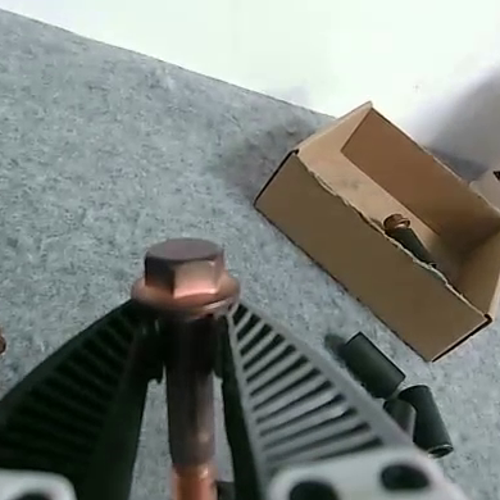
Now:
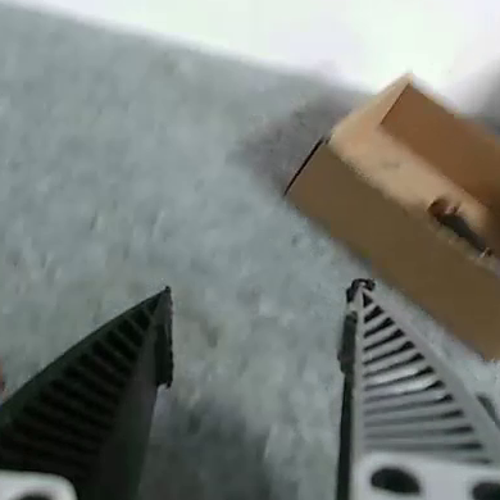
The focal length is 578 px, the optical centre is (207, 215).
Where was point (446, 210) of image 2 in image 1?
[400, 224]
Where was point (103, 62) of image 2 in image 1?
[95, 73]
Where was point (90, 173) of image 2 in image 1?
[81, 172]
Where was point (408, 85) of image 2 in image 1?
[370, 110]
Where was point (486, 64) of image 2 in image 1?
[441, 100]
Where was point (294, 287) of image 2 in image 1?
[260, 285]
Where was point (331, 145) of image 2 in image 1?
[300, 156]
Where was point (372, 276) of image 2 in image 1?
[328, 280]
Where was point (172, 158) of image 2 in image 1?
[155, 164]
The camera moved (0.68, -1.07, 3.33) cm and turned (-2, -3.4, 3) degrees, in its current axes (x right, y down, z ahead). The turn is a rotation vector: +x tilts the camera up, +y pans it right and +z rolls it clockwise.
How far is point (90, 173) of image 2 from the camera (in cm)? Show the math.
In image 1: (81, 172)
Lens distortion: small
Corrected for the turn = (81, 172) rotated by (2, 3.4, -3) degrees = (114, 158)
Shift in x = 114 - 90 = 24 px
Pixels from centre = 114 - 207 = -93 px
Depth = (focal length * move right - pixels from centre * move ahead) / shift = (578 * 0.68 - (-93) * 3.33) / 24 = (393.04 - (-309.69)) / 24 = 702.73 / 24 = 29.3 cm
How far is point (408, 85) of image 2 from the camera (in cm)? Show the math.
In image 1: (370, 110)
Lens distortion: small
Corrected for the turn = (370, 110) rotated by (2, 3.4, -3) degrees = (403, 77)
Shift in y = 77 - 85 = -8 px, too small to triangulate
Depth ≈ 42.8 cm
